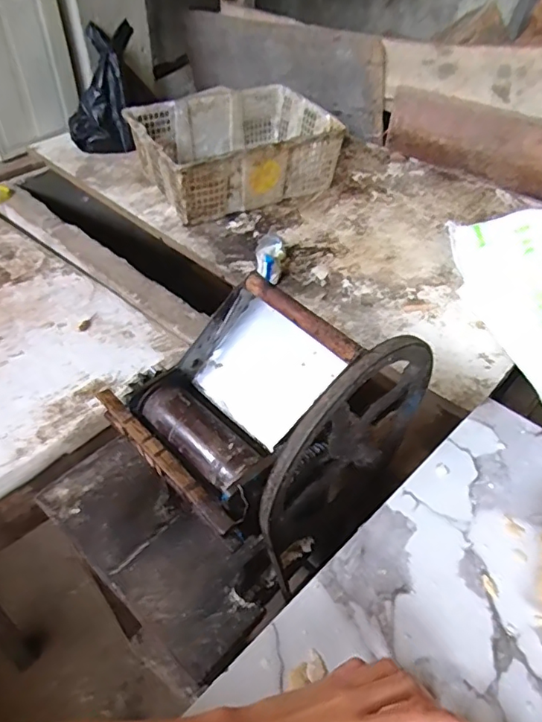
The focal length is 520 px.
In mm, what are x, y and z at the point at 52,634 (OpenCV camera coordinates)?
(-500, 626, 1192)

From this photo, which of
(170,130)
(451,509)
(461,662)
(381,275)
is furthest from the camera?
(170,130)

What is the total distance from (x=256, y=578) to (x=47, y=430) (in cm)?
43.7

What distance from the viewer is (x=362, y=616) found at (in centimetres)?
43.4

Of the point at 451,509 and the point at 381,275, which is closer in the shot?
the point at 451,509

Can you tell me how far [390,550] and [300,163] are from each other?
106.1 centimetres

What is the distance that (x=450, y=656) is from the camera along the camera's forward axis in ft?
1.35

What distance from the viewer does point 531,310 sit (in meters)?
0.96

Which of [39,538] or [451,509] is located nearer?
[451,509]

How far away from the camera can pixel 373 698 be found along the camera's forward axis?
0.34 m

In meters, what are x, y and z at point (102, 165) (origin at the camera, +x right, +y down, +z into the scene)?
(-0.467, -0.541, 1.443)

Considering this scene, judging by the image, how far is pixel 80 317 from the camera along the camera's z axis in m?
1.05

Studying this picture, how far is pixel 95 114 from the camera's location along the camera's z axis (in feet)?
4.66

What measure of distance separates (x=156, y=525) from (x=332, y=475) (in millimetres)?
303

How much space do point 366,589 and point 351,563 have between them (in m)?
0.03

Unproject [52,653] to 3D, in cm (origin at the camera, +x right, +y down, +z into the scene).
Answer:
(-49.3, 66.1, 117.5)

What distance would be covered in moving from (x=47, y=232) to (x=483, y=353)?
40.60 inches

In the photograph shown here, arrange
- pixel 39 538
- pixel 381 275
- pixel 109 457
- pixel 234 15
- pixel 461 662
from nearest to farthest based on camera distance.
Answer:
pixel 461 662, pixel 109 457, pixel 381 275, pixel 39 538, pixel 234 15

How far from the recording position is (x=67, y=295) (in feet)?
3.65

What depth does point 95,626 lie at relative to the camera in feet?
3.94

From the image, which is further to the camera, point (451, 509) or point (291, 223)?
point (291, 223)

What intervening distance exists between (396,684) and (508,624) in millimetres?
136

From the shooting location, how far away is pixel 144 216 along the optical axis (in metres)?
1.29
